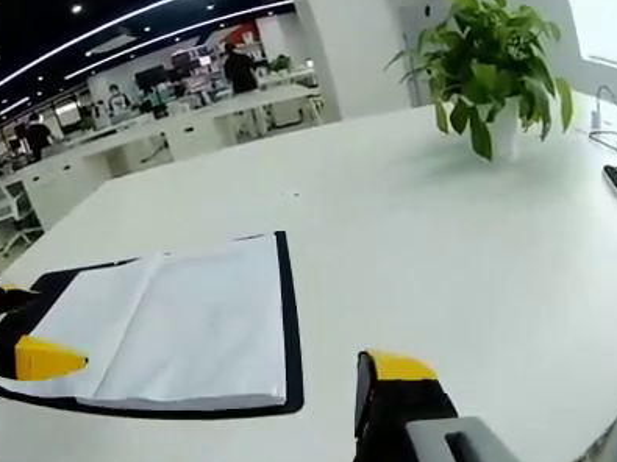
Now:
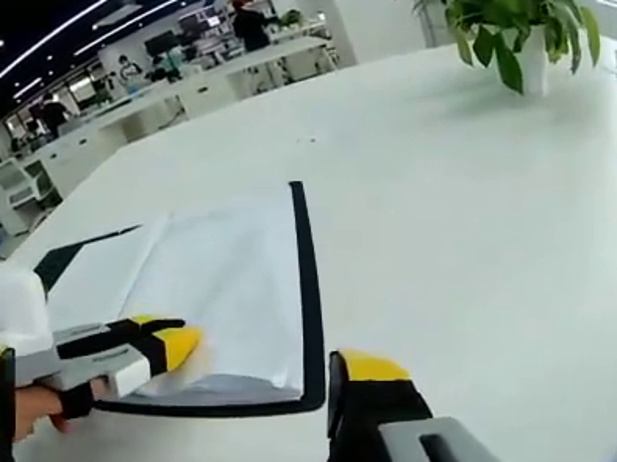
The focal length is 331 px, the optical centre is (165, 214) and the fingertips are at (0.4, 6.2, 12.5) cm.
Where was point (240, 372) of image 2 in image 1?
[235, 384]
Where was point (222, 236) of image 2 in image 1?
[214, 275]
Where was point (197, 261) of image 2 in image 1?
[192, 296]
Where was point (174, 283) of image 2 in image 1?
[171, 313]
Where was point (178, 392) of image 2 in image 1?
[180, 399]
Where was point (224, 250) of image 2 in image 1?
[216, 287]
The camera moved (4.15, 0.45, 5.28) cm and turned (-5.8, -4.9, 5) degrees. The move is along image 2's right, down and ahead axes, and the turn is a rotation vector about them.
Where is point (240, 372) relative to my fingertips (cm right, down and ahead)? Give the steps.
In image 1: (235, 384)
Lens distortion: too large to triangulate
Depth by eye: about 20.7 cm
Right of the camera: about 5.2 cm
Down from the camera: about 11.0 cm
From the fingertips = (right, down, depth) - fingertips = (5.2, 11.0, 20.7) - (0.4, 6.2, 12.5) = (4.8, 4.8, 8.2) cm
Is that point where the fingertips would close? no
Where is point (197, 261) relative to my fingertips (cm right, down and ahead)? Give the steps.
In image 1: (192, 296)
Lens distortion: small
Corrected for the turn = (192, 296) rotated by (5.8, 4.9, -5) degrees = (226, 258)
Parallax in x = 226 - 197 = 29 px
Pixels from centre = 226 - 165 = 61 px
Depth = (focal length * move right - pixels from centre * move ahead) / parallax = (331 * 4.15 - 61 * 5.28) / 29 = (1373.65 - 322.08) / 29 = 1051.57 / 29 = 36.3 cm
Right of the camera = (x - centre x) * depth / focal length = (197 - 165) * 36.3 / 331 = 3.5 cm
Down from the camera = (y - centre y) * depth / focal length = (261 - 214) * 36.3 / 331 = 5.2 cm
From the fingertips = (right, down, depth) - fingertips = (3.5, 5.2, 36.3) - (0.4, 6.2, 12.5) = (3.1, -1.0, 23.8) cm
Is that point where the fingertips would close? no
